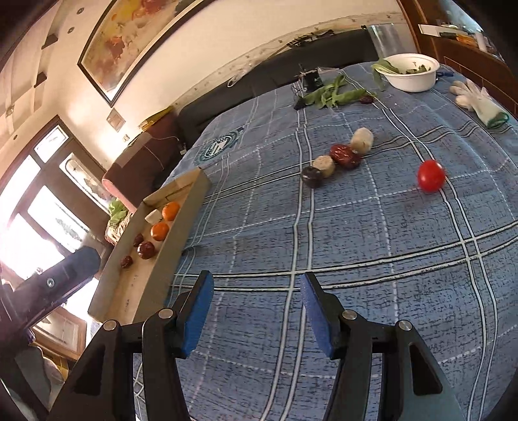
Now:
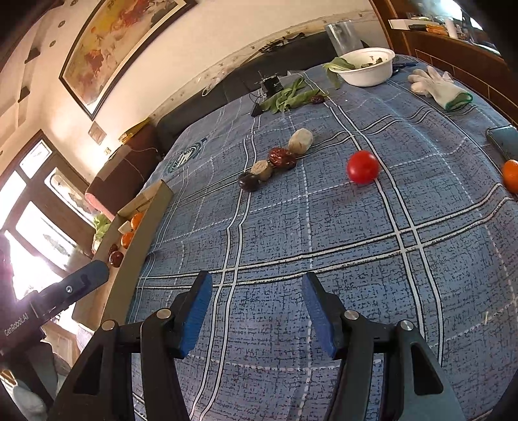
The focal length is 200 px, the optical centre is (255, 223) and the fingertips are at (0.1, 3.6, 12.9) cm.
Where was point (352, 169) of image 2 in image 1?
[422, 177]
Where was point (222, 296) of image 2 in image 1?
[295, 302]
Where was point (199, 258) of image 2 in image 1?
[258, 258]
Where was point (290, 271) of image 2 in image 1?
[372, 276]
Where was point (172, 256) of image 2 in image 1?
[219, 252]
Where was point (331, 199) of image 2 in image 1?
[402, 204]
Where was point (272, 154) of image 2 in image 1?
[336, 151]
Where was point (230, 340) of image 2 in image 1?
[307, 350]
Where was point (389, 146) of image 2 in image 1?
[446, 157]
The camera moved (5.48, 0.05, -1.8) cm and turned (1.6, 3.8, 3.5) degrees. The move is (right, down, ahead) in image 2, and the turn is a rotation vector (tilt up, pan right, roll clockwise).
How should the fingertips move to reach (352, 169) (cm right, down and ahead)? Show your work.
Same point in image 1: (422, 177)
Lens distortion: too large to triangulate
Depth: about 15.7 cm
Right of the camera: about 8.5 cm
Down from the camera: about -4.7 cm
Offset = (right, down, depth) - fingertips = (8.5, -4.7, 15.7) - (0.1, 3.6, 12.9) = (8.4, -8.3, 2.8) cm
If I closed now, would that point be between the fingertips? no
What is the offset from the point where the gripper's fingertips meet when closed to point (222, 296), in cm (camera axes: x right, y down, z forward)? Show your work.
Same point in image 1: (295, 302)
Lens distortion: too large to triangulate
Depth: about 16.7 cm
Right of the camera: about -3.0 cm
Down from the camera: about 6.5 cm
Offset = (right, down, depth) - fingertips = (-3.0, 6.5, 16.7) - (0.1, 3.6, 12.9) = (-3.1, 2.9, 3.8) cm
If I closed now, would that point be between the fingertips? no
